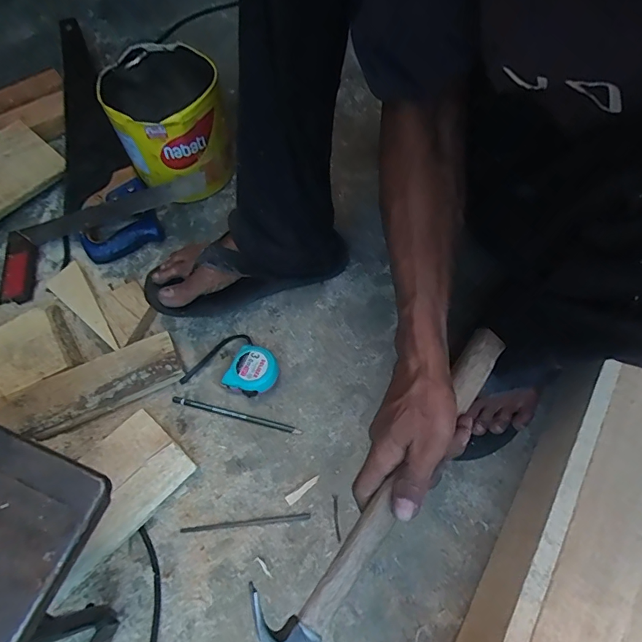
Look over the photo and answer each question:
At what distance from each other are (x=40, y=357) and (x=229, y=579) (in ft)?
1.113

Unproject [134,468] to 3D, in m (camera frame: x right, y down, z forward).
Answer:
(-0.204, 0.161, 0.477)

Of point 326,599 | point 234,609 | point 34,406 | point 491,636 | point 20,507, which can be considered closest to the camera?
point 20,507

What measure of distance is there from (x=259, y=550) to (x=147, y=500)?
0.427 feet

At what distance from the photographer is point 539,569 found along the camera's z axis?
379 mm

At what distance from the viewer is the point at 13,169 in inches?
24.39

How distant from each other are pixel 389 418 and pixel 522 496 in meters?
0.233

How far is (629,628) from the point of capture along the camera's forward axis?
1.189 ft

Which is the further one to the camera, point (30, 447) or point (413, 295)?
point (413, 295)

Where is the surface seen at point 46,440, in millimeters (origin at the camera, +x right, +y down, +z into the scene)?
(-309, 135, 491)

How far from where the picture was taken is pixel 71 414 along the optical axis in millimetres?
497

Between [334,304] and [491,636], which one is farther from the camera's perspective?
[334,304]

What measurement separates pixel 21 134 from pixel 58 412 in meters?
0.419

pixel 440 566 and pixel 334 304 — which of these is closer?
pixel 440 566

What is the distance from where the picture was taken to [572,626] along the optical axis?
0.363 meters

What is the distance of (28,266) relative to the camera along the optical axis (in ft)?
1.974

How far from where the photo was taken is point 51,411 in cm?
49.0

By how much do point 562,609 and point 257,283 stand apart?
0.452 meters

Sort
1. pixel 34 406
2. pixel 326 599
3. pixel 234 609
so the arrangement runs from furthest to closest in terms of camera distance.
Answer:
1. pixel 34 406
2. pixel 234 609
3. pixel 326 599

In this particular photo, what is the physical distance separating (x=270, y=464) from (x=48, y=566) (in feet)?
0.917

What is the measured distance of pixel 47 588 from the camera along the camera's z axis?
0.803 feet

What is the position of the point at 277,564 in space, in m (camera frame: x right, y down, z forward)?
(-0.047, 0.259, 0.465)

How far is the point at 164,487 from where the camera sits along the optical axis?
0.470m
